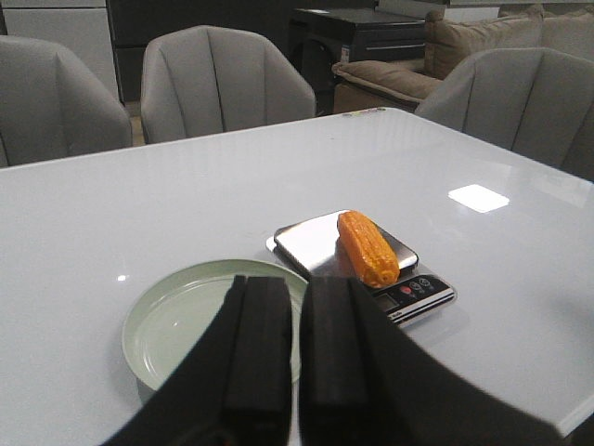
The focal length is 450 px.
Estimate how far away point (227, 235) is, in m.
0.635
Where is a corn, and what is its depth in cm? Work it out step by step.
Position in the image: (374, 259)
Opposite edges: (349, 257), (385, 240)
Apparent size = sqrt((385 - 349)^2 + (257 - 240)^2) = 40 px
Real size: about 4.5 cm
Depth = focal length * real size / apparent size = 450 * 4.5 / 40 = 50.6 cm
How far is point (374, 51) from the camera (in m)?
2.140
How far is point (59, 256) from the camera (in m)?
0.578
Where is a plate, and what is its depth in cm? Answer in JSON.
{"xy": [172, 315], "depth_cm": 47.5}
